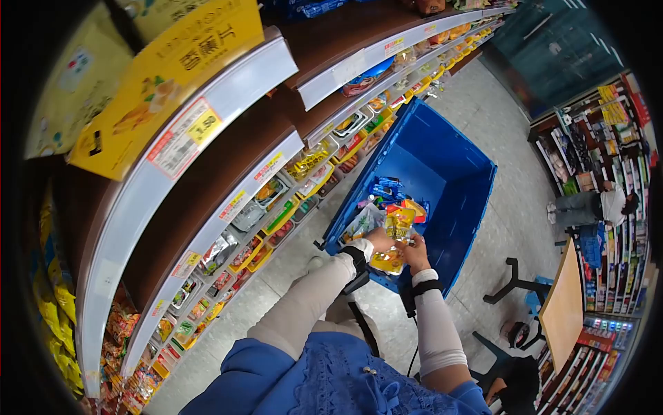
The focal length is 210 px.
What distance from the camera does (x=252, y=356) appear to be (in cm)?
17.4

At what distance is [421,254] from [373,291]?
86.6 cm

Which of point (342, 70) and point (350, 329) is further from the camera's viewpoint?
point (350, 329)

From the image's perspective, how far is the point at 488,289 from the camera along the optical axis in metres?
1.358

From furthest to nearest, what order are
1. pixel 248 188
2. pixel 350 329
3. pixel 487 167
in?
pixel 487 167
pixel 350 329
pixel 248 188

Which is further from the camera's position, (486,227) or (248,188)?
(486,227)

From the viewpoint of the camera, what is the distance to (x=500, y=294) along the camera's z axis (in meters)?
1.267

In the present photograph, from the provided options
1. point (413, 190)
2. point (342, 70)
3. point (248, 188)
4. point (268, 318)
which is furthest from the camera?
point (413, 190)

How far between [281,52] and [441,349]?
50.3 cm

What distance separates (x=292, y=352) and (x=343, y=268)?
0.180 meters

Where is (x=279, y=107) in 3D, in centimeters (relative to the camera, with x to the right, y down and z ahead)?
(-12.1, -20.8, 36.3)

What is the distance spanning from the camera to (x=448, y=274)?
2.311ft

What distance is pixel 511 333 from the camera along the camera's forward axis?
3.781ft

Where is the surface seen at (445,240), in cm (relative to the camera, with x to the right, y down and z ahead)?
(42.8, 10.8, 79.4)

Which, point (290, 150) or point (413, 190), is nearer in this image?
point (290, 150)

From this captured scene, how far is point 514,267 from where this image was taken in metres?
1.273

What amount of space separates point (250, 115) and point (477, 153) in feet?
2.458

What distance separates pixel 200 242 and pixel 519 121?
8.867ft

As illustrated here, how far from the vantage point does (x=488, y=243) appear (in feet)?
4.640

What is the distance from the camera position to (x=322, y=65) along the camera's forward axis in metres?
0.235

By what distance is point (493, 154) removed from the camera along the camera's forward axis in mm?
1434

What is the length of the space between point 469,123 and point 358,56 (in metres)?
1.690

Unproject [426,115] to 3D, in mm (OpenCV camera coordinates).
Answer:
(303, -350, 647)
